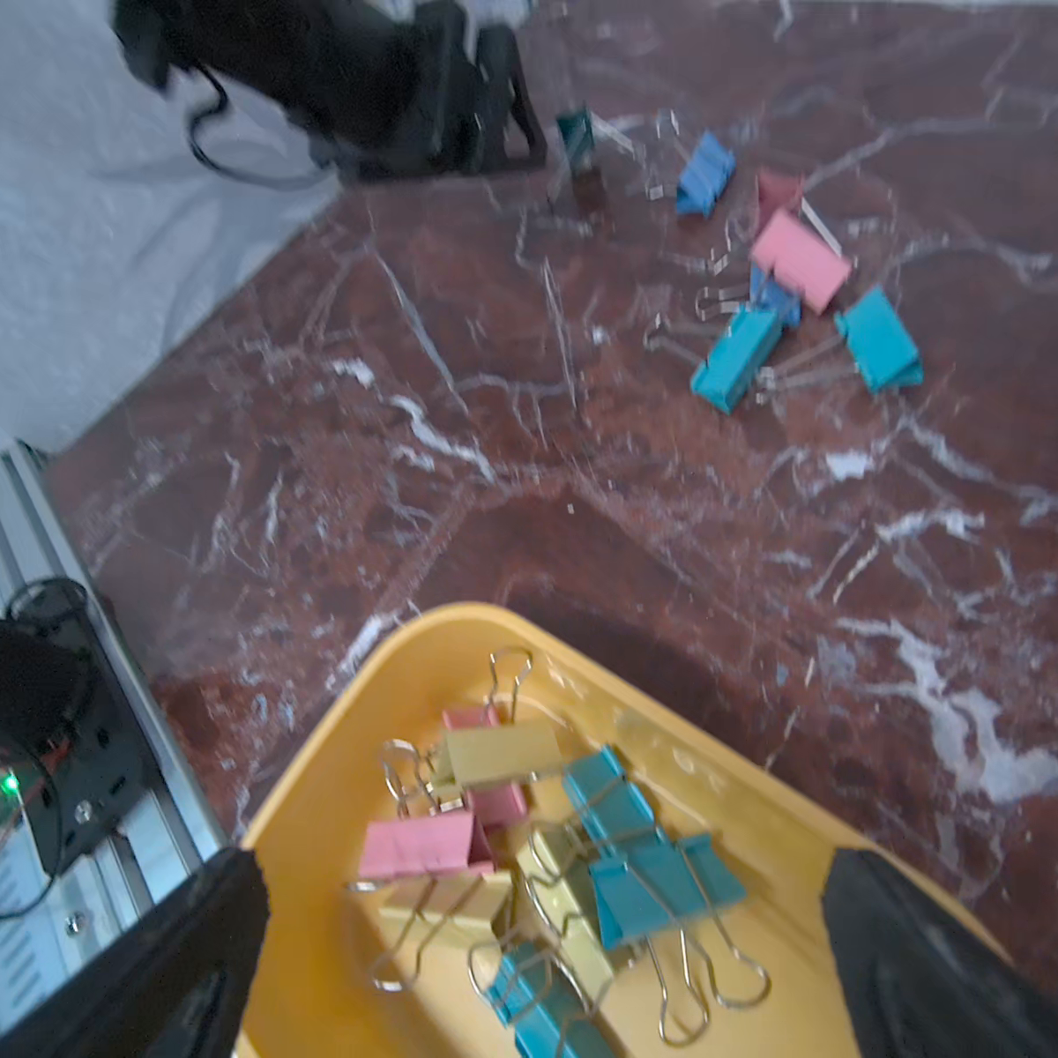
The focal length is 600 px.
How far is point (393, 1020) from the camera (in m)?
0.24
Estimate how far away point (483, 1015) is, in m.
0.23
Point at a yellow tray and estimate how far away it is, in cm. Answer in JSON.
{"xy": [316, 1008], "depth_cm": 22.4}
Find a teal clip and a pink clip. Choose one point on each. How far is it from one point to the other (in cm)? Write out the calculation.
Teal clip: at (722, 380), depth ≈ 31.9 cm
Pink clip: at (793, 255), depth ≈ 33.1 cm
Offset across the image ≈ 8.0 cm
Depth offset = 33.1 − 31.9 = 1.2 cm
Straight-line distance = √(offset across the image² + depth offset²) = √(8.0² + 1.2²) = 8.1 cm
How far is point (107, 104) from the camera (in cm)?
50.3
